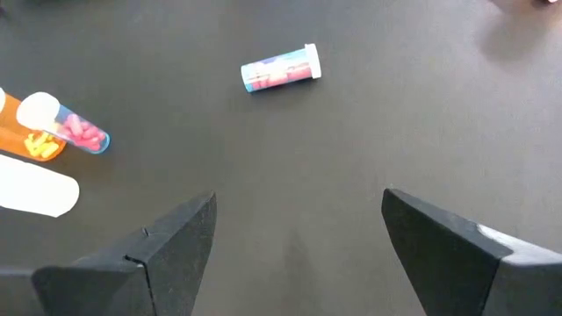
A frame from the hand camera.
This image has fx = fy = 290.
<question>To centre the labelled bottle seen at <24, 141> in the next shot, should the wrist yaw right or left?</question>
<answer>Left.</answer>
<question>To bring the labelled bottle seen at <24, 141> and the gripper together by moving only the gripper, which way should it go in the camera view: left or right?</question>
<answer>Left.</answer>
